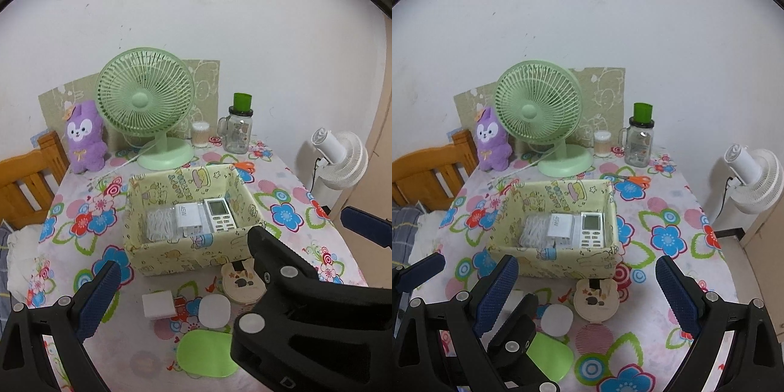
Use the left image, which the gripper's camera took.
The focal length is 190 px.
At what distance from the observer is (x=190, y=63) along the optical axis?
46.5 centimetres

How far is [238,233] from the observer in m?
0.23

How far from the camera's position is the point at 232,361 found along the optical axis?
17.6 cm

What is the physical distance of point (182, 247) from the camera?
0.22 meters

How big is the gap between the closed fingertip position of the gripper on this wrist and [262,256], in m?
0.06

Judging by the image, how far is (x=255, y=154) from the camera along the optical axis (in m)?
0.56

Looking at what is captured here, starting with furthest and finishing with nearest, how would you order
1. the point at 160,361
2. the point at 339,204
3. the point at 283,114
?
the point at 339,204, the point at 283,114, the point at 160,361

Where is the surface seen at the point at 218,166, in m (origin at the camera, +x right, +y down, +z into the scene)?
(0.043, -0.056, 0.342)

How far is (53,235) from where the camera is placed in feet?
1.09

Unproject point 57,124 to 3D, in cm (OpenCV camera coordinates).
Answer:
(-46.2, -25.5, 45.9)

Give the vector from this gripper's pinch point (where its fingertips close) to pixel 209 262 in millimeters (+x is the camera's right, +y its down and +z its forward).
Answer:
(24, 58, 147)

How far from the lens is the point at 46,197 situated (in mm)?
587

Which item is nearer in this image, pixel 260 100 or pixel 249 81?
pixel 249 81

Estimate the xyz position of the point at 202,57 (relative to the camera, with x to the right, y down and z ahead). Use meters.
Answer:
(0.023, -0.432, 0.454)

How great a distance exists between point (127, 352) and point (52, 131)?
644mm

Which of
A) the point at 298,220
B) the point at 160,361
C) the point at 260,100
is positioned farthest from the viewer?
the point at 260,100

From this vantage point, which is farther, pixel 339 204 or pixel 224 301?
pixel 339 204

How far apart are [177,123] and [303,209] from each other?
14.17 inches

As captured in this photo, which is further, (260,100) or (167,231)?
(260,100)

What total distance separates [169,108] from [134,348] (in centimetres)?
43.2

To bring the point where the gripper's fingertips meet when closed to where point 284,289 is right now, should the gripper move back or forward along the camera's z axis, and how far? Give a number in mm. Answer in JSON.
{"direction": "back", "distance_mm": 75}

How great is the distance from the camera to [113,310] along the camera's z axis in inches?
9.21

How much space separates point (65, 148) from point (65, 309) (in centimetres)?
65.7

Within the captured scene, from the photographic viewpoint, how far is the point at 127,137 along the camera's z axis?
22.77 inches

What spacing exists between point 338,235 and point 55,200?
0.74 metres

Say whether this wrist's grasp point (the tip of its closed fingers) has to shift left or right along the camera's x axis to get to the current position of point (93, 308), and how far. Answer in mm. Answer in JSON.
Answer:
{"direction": "left", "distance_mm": 47}

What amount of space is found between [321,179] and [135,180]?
787 mm
